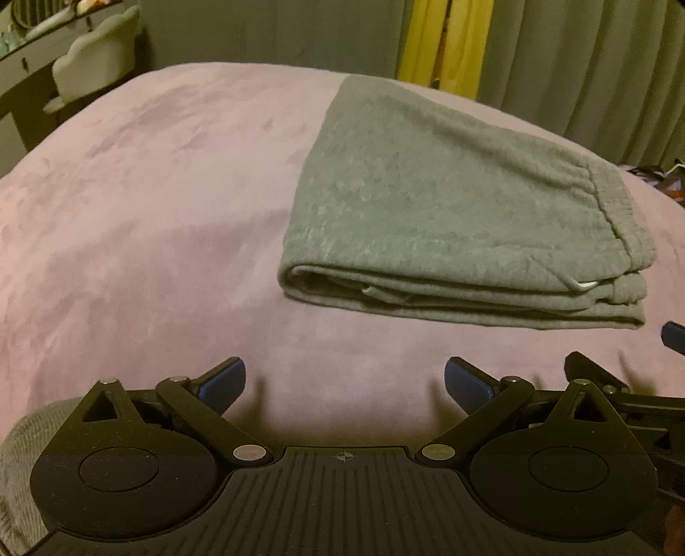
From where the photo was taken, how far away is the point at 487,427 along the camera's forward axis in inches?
2.73

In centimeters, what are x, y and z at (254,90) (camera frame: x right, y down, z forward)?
(-14.4, -30.0, 42.8)

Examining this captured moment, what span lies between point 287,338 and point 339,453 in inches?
5.64

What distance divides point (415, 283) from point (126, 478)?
0.576ft

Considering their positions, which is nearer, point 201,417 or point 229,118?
point 201,417

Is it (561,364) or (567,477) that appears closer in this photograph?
(567,477)

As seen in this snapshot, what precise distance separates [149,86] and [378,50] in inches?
32.37

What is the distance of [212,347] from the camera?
0.191m

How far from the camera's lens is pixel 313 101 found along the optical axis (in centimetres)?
41.0

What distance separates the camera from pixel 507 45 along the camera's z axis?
30.19 inches

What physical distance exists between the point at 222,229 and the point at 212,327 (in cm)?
8.8

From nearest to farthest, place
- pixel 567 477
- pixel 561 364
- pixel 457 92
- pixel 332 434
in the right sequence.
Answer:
pixel 567 477 → pixel 332 434 → pixel 561 364 → pixel 457 92

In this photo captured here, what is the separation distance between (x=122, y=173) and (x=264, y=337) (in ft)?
0.926

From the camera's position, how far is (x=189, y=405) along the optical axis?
0.078m

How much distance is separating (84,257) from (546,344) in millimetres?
398

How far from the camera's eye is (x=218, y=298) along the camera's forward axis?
211 mm

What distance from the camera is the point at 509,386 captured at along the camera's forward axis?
89 millimetres

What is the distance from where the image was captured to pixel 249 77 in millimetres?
467

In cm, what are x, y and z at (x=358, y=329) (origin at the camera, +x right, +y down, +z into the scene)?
(0.9, 3.3, 20.9)

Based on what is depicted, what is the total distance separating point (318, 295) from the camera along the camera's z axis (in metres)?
0.212

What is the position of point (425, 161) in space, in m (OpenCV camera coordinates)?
(0.066, -0.098, 0.246)

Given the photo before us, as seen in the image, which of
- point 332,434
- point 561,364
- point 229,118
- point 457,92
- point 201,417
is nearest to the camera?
point 201,417

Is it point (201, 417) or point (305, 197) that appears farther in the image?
point (305, 197)
